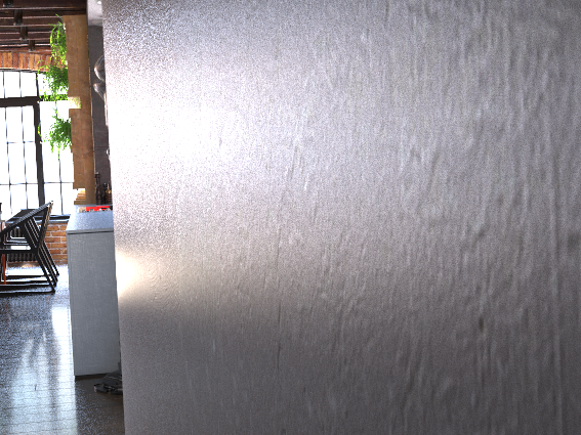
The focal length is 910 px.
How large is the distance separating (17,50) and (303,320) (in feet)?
37.0

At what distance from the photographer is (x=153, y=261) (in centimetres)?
113

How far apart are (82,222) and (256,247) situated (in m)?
5.37

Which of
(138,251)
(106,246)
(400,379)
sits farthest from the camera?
(106,246)

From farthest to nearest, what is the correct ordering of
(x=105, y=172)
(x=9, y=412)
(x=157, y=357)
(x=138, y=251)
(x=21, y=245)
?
(x=21, y=245) > (x=105, y=172) > (x=9, y=412) > (x=138, y=251) > (x=157, y=357)

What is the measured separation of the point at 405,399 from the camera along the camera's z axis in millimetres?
228

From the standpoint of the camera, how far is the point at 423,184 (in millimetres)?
207

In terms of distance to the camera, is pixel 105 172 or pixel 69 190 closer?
pixel 105 172

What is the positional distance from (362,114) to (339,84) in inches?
0.9

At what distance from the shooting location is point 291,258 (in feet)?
1.13

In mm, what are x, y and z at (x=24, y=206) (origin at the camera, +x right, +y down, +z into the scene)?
(-13927, -583, 46779)

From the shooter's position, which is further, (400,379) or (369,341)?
(369,341)

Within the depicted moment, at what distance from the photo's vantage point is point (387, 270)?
235 mm

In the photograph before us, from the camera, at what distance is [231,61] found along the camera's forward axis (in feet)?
1.50

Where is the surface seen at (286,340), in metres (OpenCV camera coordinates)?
(0.00, 0.05, 0.36)

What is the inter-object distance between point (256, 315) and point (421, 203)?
0.23 metres

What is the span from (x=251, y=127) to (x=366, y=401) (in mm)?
181

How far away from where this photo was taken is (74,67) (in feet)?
26.2

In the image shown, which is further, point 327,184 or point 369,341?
point 327,184

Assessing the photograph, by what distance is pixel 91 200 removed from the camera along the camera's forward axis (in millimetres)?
8092

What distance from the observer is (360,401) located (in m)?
0.27

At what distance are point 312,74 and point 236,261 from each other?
0.65 ft

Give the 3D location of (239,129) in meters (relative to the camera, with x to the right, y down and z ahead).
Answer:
(-0.03, -0.04, 0.44)
